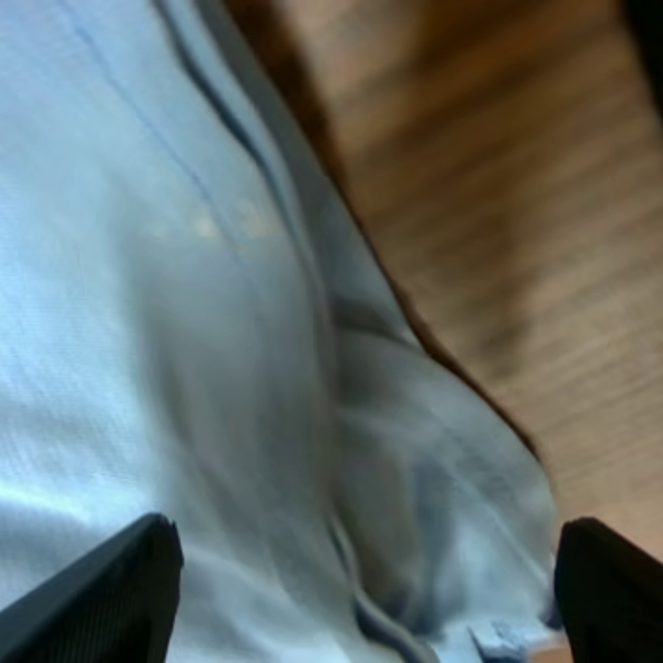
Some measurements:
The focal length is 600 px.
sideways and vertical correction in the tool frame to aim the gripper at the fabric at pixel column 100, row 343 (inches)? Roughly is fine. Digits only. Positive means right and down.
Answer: [-2, -1]
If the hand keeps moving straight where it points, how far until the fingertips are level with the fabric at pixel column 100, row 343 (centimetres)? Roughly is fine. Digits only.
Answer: 3
